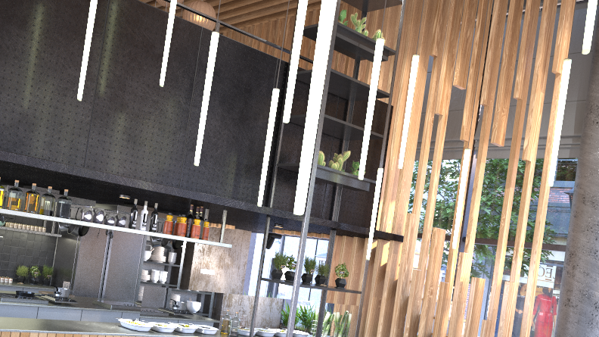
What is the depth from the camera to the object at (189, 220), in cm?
737.1
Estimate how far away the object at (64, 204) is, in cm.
634.6
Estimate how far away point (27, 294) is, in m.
8.368
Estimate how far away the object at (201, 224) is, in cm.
742.2
